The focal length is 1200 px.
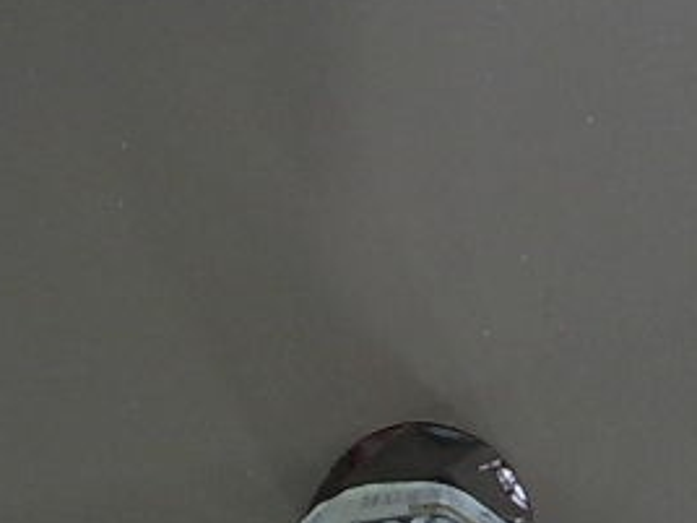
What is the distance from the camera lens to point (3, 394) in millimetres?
373

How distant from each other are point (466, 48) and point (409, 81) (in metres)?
0.02

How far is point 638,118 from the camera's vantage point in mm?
358

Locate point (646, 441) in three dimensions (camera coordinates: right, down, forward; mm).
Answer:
(88, 53, 356)

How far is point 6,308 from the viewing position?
373 millimetres

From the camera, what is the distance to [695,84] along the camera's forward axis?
356 mm

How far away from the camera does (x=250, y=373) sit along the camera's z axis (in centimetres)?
36.6

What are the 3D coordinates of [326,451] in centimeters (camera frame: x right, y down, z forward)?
(-0.6, 5.7, 36.4)

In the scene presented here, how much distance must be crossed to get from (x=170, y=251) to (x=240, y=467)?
0.225ft

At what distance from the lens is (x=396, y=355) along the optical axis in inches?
14.28

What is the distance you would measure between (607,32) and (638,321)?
0.09 meters

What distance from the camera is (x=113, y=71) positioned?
1.218 feet

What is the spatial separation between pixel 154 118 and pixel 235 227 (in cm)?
4.2

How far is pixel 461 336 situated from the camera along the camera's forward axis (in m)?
0.36

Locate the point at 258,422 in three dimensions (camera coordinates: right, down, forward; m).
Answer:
(-0.027, 0.048, 0.366)

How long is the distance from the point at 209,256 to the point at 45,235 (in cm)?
5.1

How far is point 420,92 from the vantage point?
0.36 metres

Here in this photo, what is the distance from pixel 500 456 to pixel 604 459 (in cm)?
3.1
